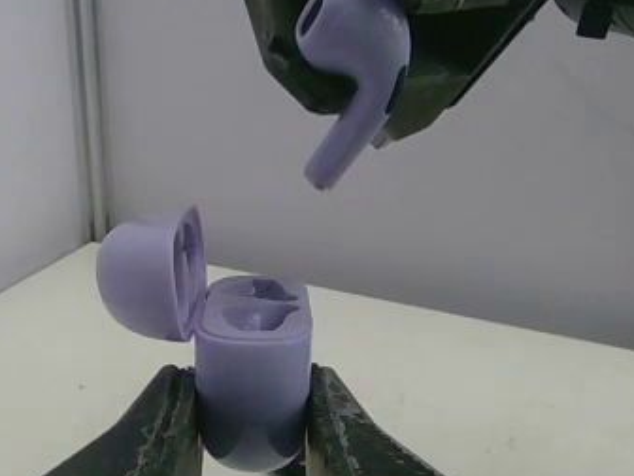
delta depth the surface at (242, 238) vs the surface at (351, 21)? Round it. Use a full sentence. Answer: The distance from the camera to the surface at (242, 238) minus the distance to the surface at (351, 21) comes out to 78 cm.
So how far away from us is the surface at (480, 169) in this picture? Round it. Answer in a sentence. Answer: The surface at (480, 169) has a depth from the camera of 77 cm.
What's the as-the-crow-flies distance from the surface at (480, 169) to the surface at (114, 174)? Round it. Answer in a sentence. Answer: The real-world distance between the surface at (480, 169) and the surface at (114, 174) is approximately 44 cm.
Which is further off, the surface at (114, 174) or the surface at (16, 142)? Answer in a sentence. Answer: Comparing how far the surface at (114, 174) and the surface at (16, 142) are from the camera, the farther is the surface at (114, 174).
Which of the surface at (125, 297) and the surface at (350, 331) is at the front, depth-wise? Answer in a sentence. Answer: The surface at (125, 297) and the surface at (350, 331) differ in depth, and the closer of them is the surface at (125, 297).
